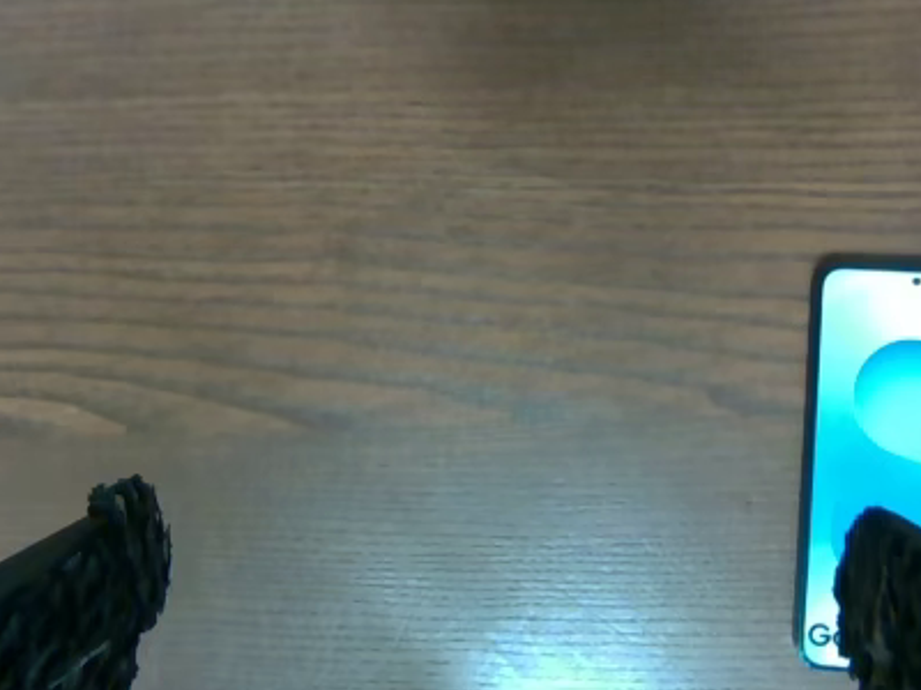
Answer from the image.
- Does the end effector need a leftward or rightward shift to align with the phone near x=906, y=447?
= right
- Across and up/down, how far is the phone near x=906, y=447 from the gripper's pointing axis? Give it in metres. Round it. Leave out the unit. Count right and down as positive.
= 0.16, 0.11
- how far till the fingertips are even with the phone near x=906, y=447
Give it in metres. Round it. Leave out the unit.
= 0.16
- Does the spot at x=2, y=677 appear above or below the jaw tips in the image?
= below
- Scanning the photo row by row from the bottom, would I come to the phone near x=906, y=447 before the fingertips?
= no
